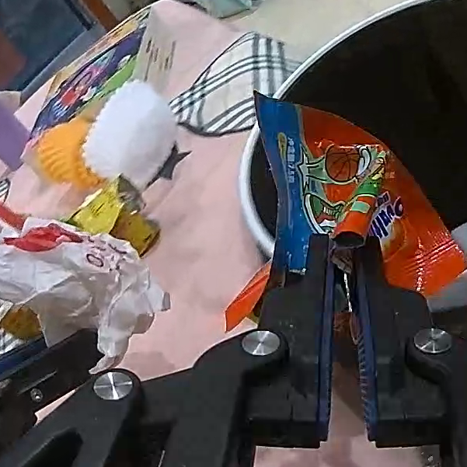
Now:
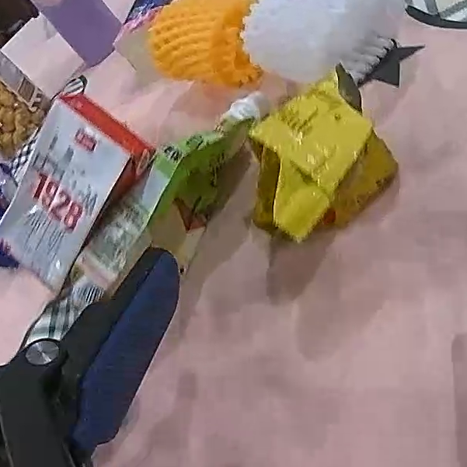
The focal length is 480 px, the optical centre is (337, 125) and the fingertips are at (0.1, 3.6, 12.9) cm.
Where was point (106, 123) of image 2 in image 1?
[8, 216]
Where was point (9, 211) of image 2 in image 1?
out of view
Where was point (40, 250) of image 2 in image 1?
out of view
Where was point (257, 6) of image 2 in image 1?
[89, 137]
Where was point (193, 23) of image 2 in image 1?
[60, 146]
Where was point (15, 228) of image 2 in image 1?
out of view
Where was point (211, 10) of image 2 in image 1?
[70, 136]
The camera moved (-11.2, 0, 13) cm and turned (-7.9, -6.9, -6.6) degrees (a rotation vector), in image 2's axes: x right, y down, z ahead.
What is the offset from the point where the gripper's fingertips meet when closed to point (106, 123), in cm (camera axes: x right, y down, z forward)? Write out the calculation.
In image 1: (8, 216)
Lens distortion: too large to triangulate
Estimated depth ≈ 20.0 cm
Right of the camera ≈ -10.5 cm
Down from the camera ≈ -0.1 cm
Offset = (right, down, depth) - fingertips = (-10.5, -0.1, 20.0) - (0.1, 3.6, 12.9) = (-10.6, -3.7, 7.1) cm
Would closing now pinch that exact spot? no
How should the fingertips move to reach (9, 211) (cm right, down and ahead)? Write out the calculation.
In image 1: out of view, so can't triangulate
Estimated depth ≈ 18.8 cm
Right of the camera ≈ -15.7 cm
Down from the camera ≈ 4.1 cm
Offset = (right, down, depth) - fingertips = (-15.7, 4.1, 18.8) - (0.1, 3.6, 12.9) = (-15.8, 0.5, 5.9) cm
Would closing now pinch that exact spot? no
